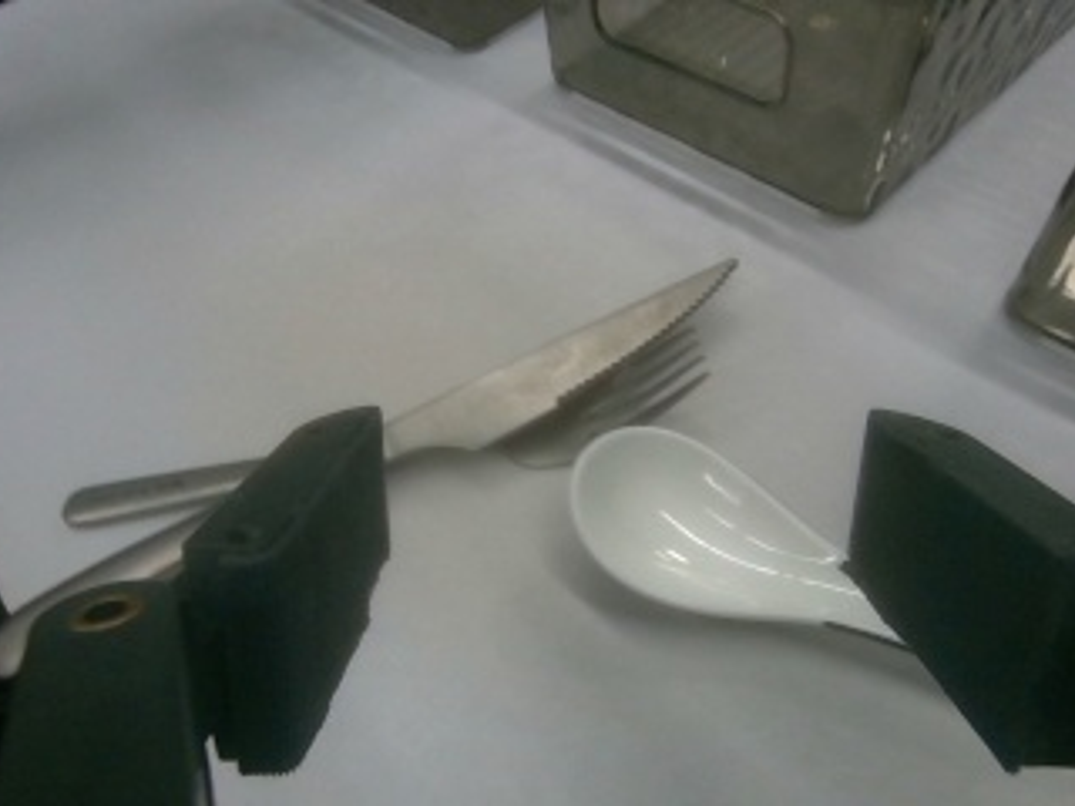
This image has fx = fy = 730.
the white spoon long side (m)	0.068
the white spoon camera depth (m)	0.176
